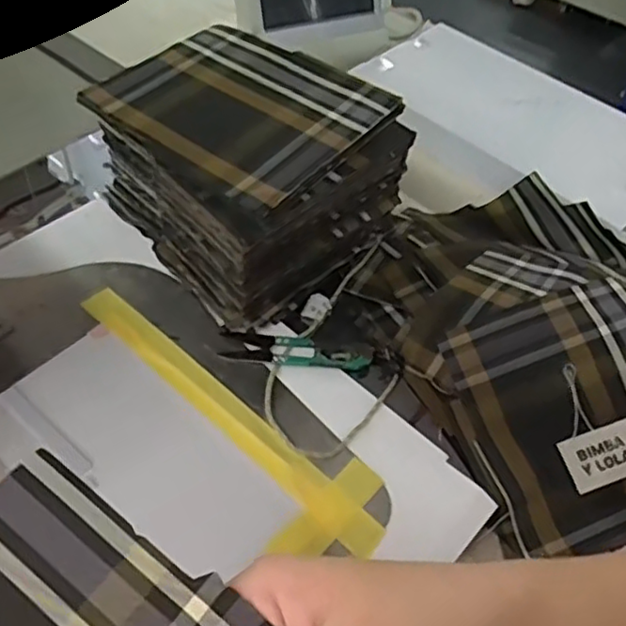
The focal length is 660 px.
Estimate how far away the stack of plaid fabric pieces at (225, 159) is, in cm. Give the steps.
Edges: (171, 45), (343, 264)
Physical size ≈ 20.8 cm
Size in pixels = √((343 - 171)² + (264 - 45)²) = 278 px
Distance from the camera = focal length · physical size / size in pixels = 660 · 20.8 / 278 = 49.4 cm
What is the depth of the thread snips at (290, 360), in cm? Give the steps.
Edges: (219, 352), (368, 369)
Physical size ≈ 10.4 cm
Size in pixels = √((368 - 219)² + (369 - 352)²) = 150 px
Distance from the camera = focal length · physical size / size in pixels = 660 · 10.4 / 150 = 45.8 cm
